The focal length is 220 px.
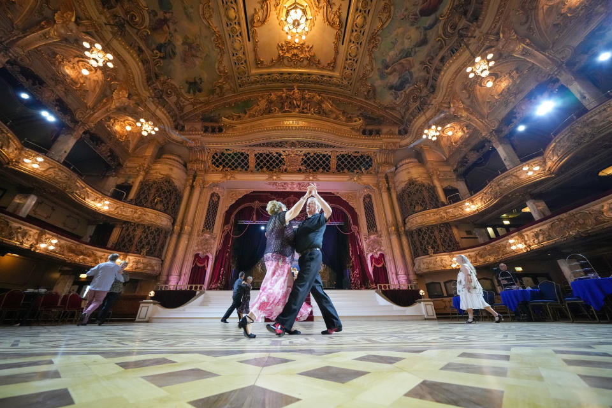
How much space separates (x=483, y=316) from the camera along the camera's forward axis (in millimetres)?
6984

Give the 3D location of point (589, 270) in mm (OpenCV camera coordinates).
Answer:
(8143, 1914, 6465)

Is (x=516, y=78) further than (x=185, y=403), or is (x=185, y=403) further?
(x=516, y=78)

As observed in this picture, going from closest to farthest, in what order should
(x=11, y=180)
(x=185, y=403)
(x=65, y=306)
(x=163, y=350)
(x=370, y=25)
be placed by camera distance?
1. (x=185, y=403)
2. (x=163, y=350)
3. (x=65, y=306)
4. (x=11, y=180)
5. (x=370, y=25)

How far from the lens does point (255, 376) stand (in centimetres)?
64

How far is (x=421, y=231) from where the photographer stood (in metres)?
9.13

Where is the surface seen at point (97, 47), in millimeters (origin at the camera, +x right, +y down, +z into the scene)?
(-5515, -4147, 5961)

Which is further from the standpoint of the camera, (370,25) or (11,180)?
(370,25)

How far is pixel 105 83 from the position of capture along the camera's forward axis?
838cm

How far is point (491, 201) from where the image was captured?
8.10 metres

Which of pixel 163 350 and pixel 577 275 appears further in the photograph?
pixel 577 275

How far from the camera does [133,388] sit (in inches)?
19.8

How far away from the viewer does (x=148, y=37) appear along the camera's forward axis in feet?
29.6

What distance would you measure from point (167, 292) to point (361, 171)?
9.12 m

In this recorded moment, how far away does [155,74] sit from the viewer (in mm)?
9688

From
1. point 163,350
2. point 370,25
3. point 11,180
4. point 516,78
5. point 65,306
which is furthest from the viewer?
point 370,25

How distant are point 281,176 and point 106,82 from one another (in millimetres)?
7396

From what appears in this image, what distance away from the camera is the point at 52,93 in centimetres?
766

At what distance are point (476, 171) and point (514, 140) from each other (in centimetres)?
242

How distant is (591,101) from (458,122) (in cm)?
395

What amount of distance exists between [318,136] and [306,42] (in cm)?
482

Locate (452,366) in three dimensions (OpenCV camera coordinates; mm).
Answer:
(473, 525, 725)

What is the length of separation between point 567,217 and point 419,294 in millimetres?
4375
